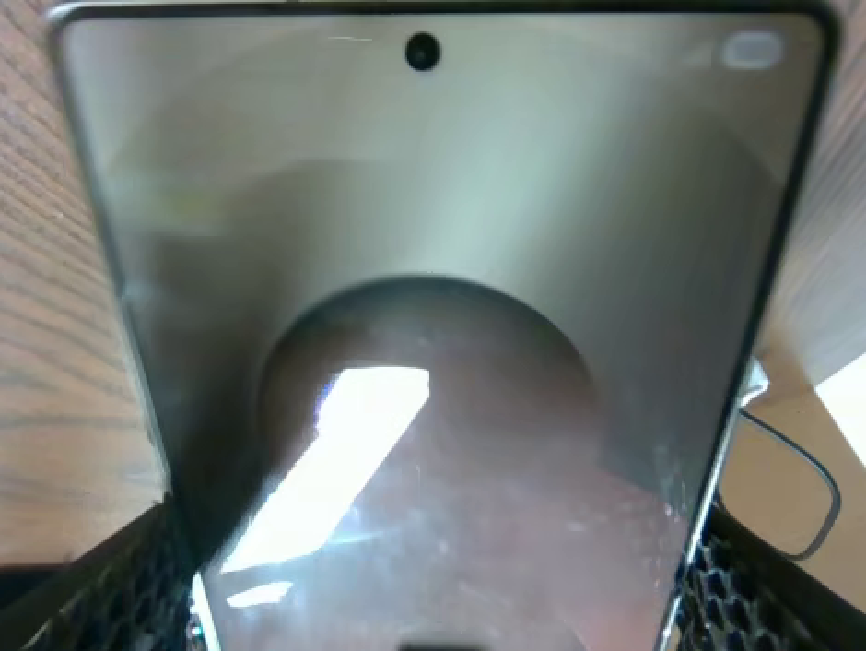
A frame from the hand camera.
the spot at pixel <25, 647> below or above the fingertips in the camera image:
below
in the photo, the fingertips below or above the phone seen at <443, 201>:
below
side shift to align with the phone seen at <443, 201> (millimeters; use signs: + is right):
4
